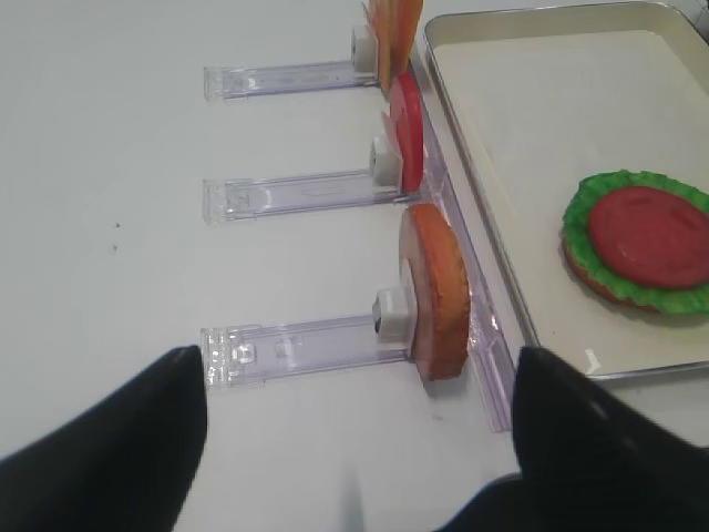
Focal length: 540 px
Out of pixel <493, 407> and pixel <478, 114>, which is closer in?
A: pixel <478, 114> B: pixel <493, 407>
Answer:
B
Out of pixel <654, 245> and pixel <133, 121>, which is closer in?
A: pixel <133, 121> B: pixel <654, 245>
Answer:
B
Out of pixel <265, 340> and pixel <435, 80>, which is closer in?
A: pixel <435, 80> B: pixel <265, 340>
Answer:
B
